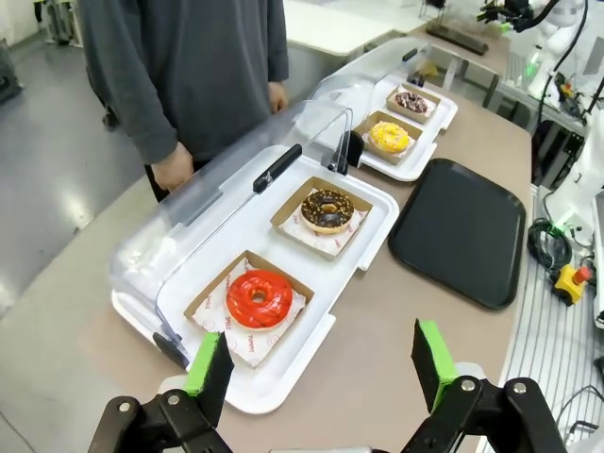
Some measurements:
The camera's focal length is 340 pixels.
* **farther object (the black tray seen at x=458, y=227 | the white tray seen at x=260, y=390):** The black tray.
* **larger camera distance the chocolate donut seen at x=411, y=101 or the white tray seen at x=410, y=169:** The chocolate donut.
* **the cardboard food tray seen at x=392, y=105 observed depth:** 86.1 cm.
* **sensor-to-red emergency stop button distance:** 64.3 cm.
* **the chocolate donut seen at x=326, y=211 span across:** 9.0 cm.
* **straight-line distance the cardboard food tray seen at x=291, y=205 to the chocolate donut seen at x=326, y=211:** 6.7 cm.
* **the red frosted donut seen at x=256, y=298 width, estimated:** 8.9 cm.
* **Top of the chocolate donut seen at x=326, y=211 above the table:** 4.1 cm.
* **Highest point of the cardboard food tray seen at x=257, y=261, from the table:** 3.3 cm.
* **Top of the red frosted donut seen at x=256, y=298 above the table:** 4.4 cm.
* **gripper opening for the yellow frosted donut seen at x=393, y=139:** 9.0 cm.
